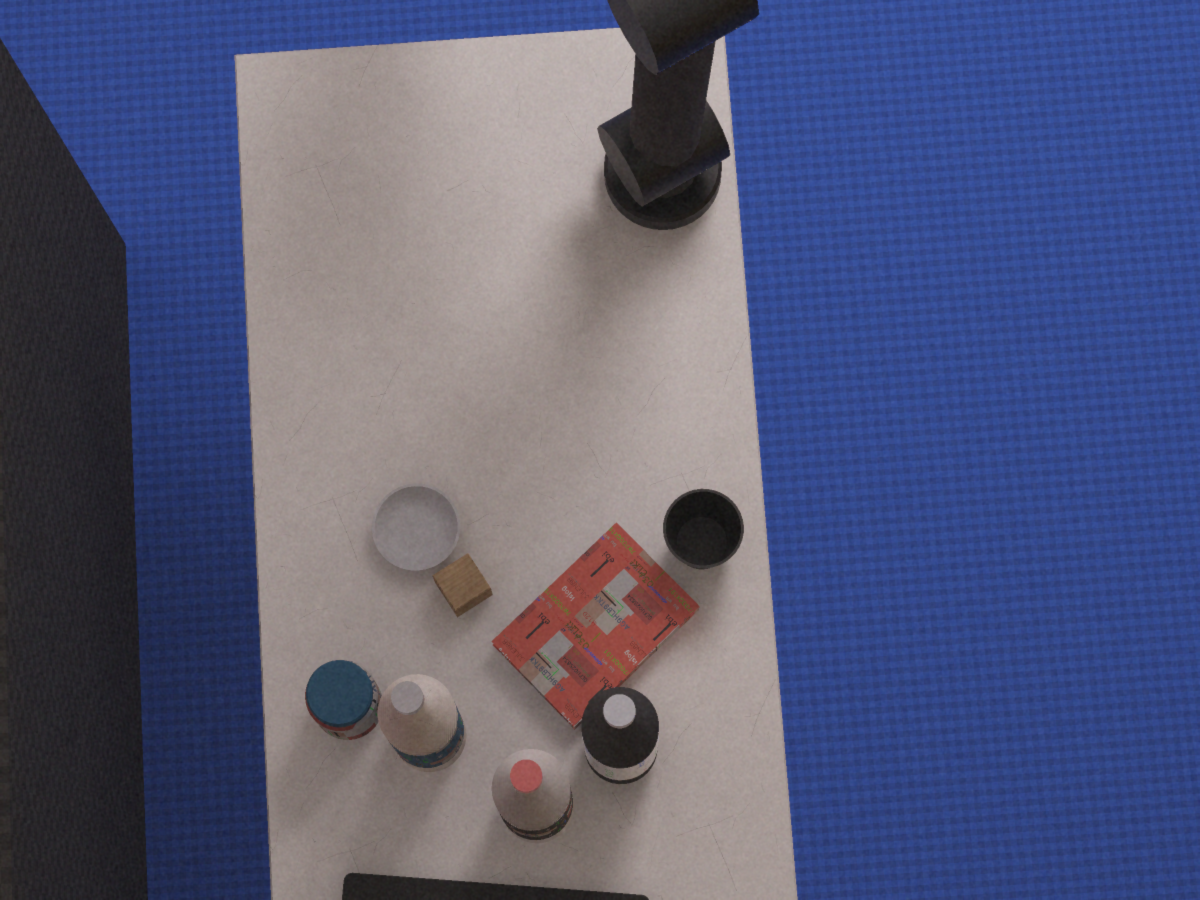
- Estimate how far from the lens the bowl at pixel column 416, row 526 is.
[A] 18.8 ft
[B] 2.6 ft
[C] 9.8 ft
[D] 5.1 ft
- [C]
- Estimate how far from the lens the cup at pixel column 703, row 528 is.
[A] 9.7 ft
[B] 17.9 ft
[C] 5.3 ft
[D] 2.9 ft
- [A]
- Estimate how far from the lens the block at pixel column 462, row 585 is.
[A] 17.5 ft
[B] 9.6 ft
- [B]
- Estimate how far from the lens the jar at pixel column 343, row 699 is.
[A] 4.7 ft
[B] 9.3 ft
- [B]
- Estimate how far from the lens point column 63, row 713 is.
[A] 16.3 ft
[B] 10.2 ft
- [B]
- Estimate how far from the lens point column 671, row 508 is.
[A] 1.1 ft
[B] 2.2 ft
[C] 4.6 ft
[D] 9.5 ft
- [D]
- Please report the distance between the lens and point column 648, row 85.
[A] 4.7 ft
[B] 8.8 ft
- [B]
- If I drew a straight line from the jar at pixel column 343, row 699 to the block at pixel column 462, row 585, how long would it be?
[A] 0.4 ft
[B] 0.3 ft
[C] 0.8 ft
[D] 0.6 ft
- [D]
